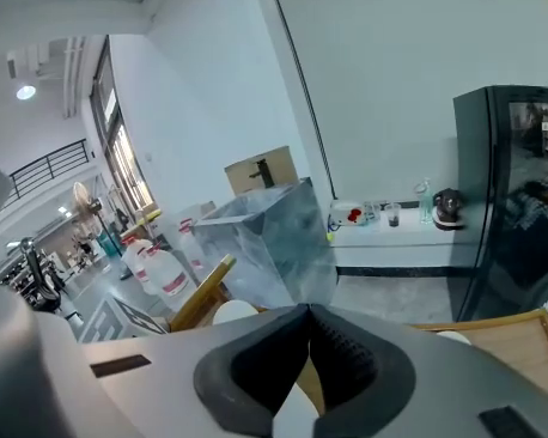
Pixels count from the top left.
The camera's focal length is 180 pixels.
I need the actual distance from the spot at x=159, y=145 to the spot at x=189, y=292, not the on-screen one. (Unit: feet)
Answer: About 5.1 feet
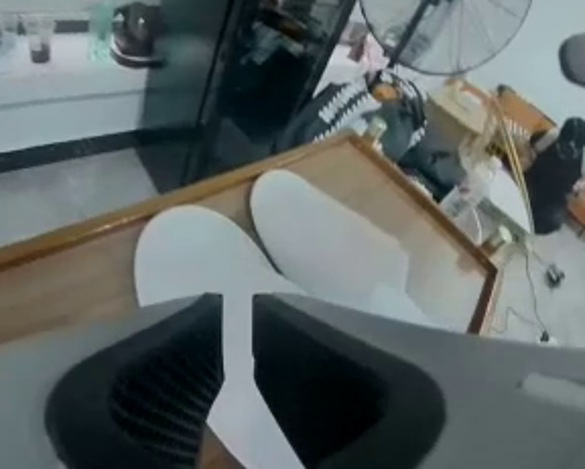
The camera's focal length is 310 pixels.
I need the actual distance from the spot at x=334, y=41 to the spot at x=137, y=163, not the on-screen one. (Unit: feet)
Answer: About 2.8 feet
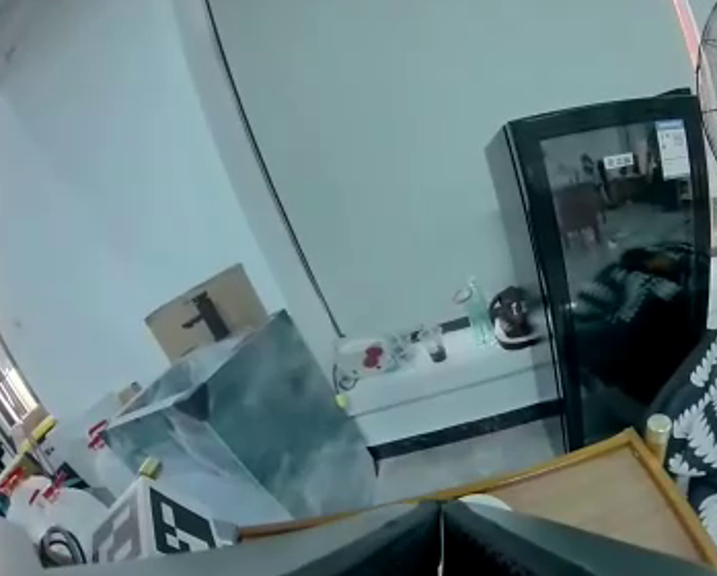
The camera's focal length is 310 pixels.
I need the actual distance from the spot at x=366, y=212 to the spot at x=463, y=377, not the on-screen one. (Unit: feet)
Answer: About 2.4 feet
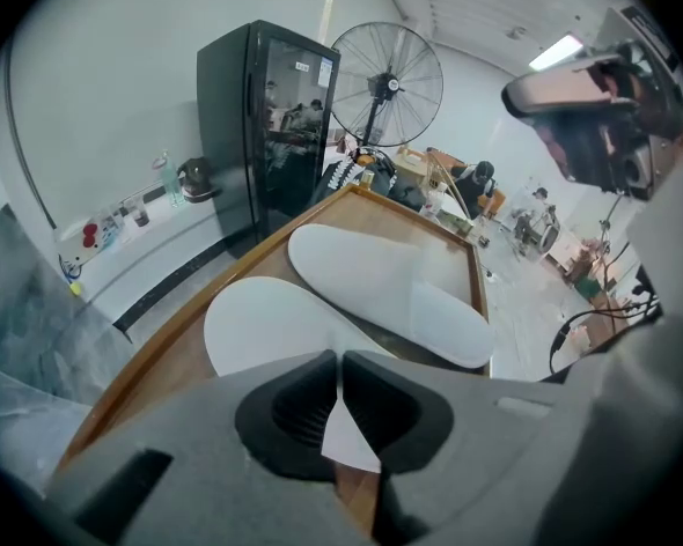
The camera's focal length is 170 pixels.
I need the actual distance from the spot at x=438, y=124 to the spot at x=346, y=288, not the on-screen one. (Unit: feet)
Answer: About 12.6 feet
